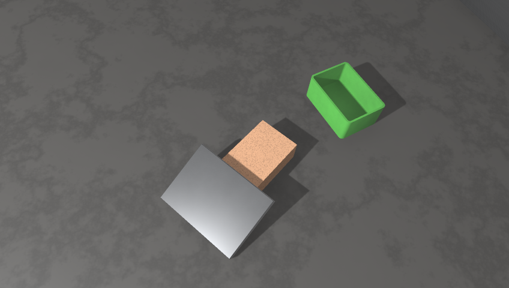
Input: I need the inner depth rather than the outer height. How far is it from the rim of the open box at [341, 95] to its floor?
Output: 1.7 inches
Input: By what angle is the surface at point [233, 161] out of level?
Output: 0 degrees
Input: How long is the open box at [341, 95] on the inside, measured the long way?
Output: 3.9 inches
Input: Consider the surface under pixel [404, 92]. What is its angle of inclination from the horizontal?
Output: 0 degrees
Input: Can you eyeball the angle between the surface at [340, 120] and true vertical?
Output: 1 degree
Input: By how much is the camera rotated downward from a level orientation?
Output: 59 degrees
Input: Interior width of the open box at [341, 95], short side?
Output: 2.7 inches
